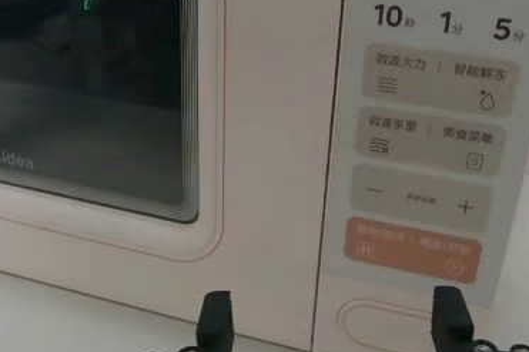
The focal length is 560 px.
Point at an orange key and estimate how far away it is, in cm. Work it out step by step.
Pixel: (415, 247)
Opposite edges: (345, 235), (478, 264)
Apparent span = √((478 - 345)² + (264 - 235)²) = 136 px
Actual span ≈ 5.9 cm
Distance = focal length × actual span / apparent span = 560 × 5.9 / 136 = 24.3 cm
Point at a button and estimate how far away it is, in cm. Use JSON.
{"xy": [385, 325], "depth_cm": 26.7}
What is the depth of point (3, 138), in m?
0.298
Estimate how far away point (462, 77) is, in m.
0.216
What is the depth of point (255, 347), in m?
0.308
